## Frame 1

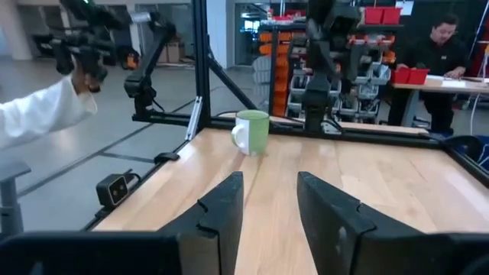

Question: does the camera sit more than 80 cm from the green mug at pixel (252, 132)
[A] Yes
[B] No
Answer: B

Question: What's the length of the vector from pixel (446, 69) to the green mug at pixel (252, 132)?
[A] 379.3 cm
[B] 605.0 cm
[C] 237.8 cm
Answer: C

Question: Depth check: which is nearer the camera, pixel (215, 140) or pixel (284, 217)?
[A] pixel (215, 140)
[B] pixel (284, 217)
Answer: B

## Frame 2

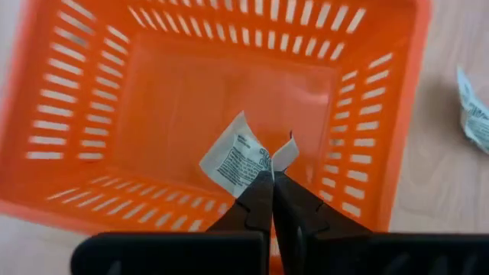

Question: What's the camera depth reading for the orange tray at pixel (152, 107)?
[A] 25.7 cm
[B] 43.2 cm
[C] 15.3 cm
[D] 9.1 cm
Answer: C

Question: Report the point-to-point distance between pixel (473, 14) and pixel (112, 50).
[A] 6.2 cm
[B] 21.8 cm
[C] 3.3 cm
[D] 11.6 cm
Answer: B

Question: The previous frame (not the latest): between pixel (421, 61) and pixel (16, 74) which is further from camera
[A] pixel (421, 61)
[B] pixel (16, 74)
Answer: B

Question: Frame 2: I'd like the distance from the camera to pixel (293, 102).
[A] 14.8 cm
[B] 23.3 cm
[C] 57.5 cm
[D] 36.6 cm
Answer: A

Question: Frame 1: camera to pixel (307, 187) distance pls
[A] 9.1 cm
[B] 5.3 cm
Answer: A

